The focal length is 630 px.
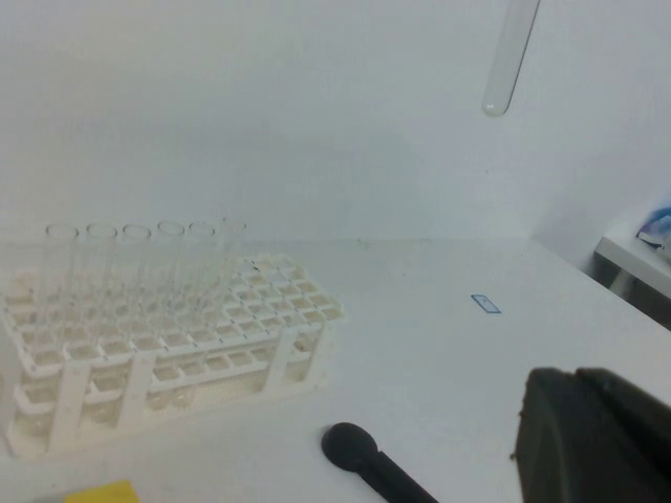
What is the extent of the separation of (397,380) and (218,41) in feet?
1.165

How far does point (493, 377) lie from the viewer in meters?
0.637

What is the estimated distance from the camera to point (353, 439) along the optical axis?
470mm

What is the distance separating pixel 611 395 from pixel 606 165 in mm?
974

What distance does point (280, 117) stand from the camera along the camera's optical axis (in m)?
0.667

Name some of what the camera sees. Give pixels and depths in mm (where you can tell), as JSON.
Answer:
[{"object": "held tube", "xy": [509, 58], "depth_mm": 768}, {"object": "small blue label", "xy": [484, 304], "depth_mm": 793}, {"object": "rack", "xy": [157, 346]}]

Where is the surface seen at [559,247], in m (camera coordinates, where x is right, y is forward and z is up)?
(0.379, 1.049, 0.019)

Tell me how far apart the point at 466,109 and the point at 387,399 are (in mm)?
401

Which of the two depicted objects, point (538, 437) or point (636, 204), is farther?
point (636, 204)

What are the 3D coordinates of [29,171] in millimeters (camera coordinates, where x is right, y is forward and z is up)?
(-265, 569, 79)

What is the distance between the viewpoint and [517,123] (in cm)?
83.8

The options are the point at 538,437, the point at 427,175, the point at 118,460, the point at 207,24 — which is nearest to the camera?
the point at 538,437

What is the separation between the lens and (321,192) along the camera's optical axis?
746mm

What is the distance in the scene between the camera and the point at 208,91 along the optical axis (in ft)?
2.007

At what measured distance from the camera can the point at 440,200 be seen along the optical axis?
85.3cm

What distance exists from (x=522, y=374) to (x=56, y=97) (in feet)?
1.692

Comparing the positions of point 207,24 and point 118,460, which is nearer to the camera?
point 118,460

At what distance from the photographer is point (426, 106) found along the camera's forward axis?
2.463 feet
